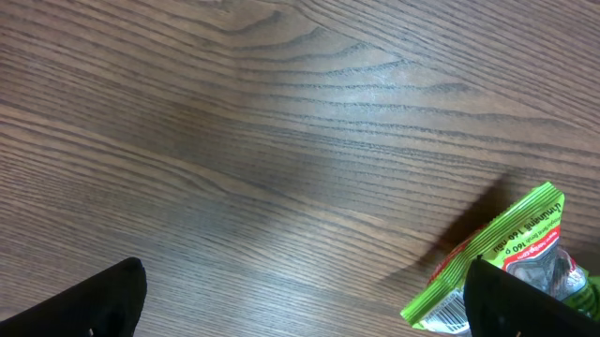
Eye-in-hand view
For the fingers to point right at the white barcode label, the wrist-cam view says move down.
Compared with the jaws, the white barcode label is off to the right.
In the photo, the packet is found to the right of the gripper.
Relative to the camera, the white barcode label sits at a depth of 20 cm.
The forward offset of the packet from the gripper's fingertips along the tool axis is 9 cm.
